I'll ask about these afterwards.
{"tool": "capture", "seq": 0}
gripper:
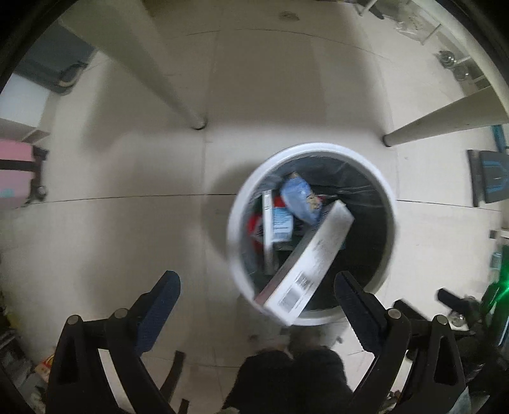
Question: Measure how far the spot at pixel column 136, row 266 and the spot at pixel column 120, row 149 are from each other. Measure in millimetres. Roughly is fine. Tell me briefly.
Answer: Best guess: 318 millimeters.

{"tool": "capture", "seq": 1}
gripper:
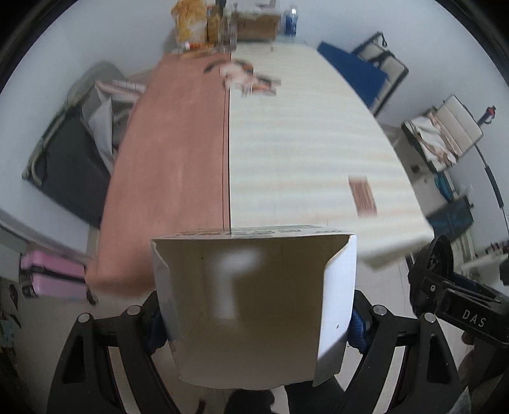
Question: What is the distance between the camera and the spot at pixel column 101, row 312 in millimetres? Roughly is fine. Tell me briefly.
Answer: 784 millimeters.

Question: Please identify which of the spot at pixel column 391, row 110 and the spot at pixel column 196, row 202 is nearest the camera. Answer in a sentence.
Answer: The spot at pixel column 196, row 202 is closer to the camera.

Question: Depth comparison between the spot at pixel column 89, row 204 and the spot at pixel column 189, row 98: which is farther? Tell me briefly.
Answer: Farther: the spot at pixel column 89, row 204

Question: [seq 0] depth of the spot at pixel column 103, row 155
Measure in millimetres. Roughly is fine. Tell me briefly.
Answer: Approximately 413 millimeters.

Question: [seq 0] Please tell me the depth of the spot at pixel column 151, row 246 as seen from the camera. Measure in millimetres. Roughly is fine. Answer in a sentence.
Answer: I'd estimate 429 millimeters.

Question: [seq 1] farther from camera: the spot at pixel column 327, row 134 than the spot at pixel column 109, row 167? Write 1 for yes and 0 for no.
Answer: 0

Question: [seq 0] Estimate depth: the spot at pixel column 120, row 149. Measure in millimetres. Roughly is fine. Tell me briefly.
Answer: Around 411 millimeters.

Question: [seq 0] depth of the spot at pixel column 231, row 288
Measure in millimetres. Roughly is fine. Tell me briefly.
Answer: Approximately 446 millimeters.

